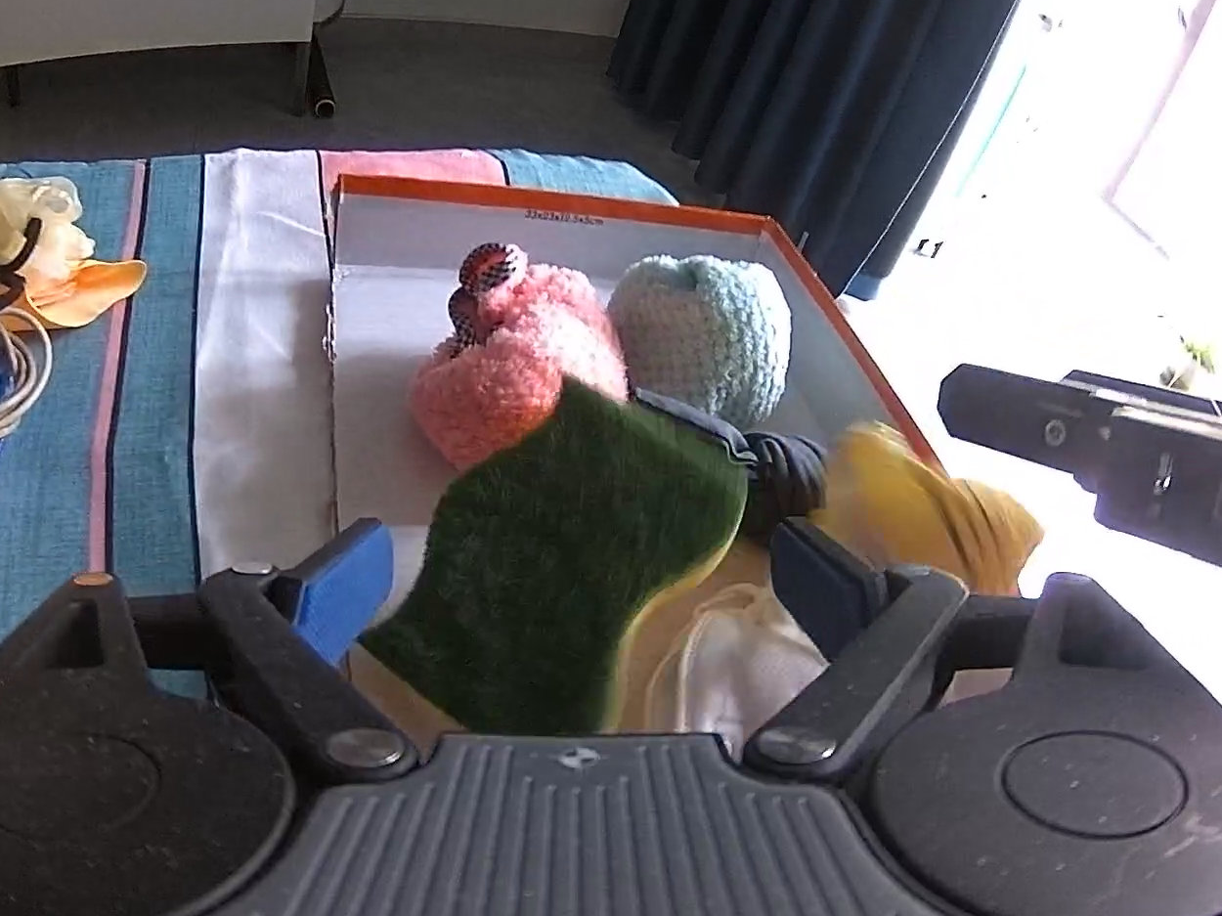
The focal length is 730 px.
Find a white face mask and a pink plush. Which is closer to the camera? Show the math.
White face mask: pixel (741, 660), depth ~ 19.2 cm
Pink plush: pixel (475, 399), depth ~ 23.3 cm
Comparison: 19.2 < 23.3
Answer: white face mask
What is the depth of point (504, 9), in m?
1.570
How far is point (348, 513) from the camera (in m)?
0.239
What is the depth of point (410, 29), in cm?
153.5
